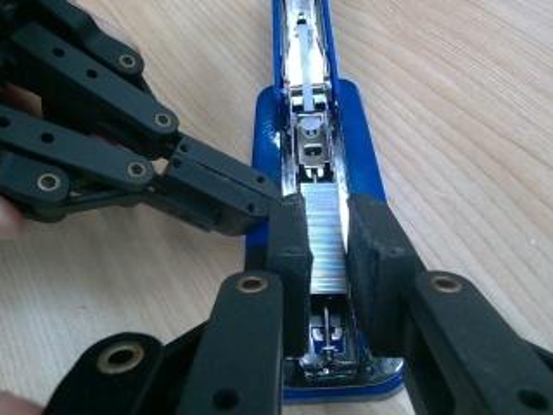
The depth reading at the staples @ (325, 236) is 3.8 inches.
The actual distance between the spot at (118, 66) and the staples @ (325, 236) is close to 3.3 inches.
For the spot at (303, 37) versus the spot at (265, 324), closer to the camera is the spot at (265, 324).
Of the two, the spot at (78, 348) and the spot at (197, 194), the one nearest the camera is the spot at (197, 194).
